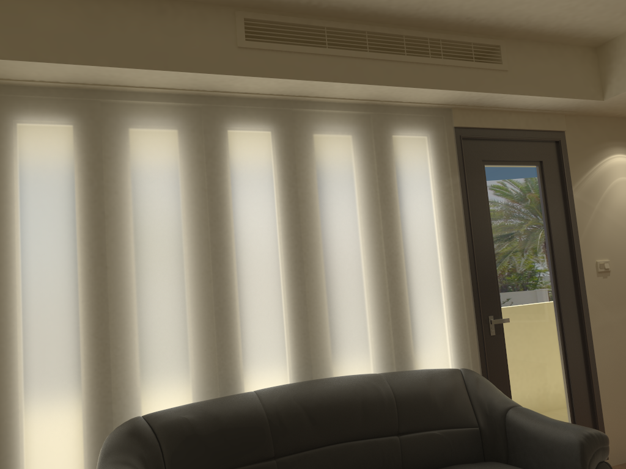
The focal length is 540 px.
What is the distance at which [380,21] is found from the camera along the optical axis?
3.29m

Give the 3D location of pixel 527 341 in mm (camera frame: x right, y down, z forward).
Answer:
(1511, 752, 3824)

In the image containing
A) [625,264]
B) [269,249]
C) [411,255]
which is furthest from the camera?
[625,264]

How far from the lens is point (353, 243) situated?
337 centimetres

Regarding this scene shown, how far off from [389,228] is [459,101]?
101cm

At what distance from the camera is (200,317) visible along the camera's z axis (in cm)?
299

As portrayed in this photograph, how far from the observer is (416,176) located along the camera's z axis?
359 cm

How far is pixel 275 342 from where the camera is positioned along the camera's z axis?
10.2 feet

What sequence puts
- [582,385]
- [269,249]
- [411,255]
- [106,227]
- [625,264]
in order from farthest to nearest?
[625,264] > [582,385] > [411,255] > [269,249] > [106,227]

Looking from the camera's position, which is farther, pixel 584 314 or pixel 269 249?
pixel 584 314

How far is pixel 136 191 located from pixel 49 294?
0.69 m

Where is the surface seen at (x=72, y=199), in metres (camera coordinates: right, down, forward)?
(-1.26, -0.18, 2.84)

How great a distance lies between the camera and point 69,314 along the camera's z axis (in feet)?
9.06

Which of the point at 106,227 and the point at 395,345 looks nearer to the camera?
the point at 106,227

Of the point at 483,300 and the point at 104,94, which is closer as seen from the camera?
the point at 104,94

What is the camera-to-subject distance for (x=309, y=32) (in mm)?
3128

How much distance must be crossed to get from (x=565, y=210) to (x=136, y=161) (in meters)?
3.07

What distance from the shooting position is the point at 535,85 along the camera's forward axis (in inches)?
145

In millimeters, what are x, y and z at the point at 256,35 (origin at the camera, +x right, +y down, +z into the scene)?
(-314, -1105, 3011)

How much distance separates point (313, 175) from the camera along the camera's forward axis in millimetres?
3334

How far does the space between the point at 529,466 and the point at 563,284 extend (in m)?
1.60

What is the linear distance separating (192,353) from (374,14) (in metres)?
2.22

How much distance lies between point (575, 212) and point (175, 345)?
303 centimetres
